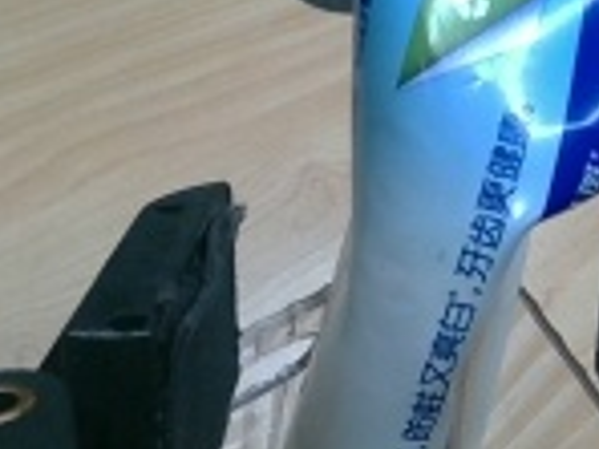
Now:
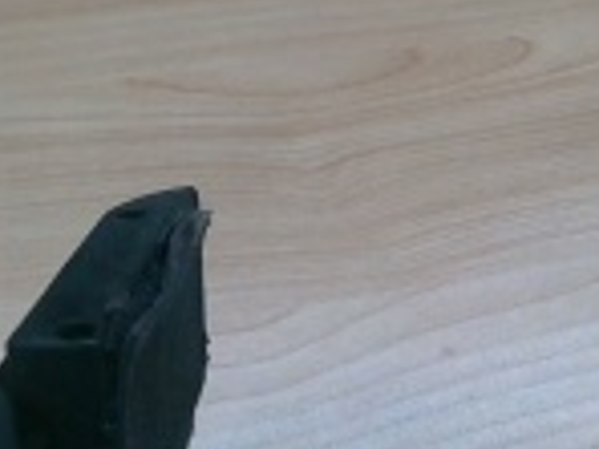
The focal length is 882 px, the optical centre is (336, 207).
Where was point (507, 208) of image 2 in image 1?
out of view
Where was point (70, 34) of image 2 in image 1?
out of view
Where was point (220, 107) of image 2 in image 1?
out of view
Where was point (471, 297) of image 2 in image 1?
out of view
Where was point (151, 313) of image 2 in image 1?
on the gripper
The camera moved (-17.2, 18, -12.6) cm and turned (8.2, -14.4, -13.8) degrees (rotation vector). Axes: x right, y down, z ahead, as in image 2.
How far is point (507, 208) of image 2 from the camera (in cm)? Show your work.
Match in image 1: out of view, so can't triangulate
Estimated depth ≈ 26.4 cm
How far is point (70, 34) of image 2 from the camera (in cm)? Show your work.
Match in image 1: out of view, so can't triangulate
Estimated depth ≈ 29.5 cm
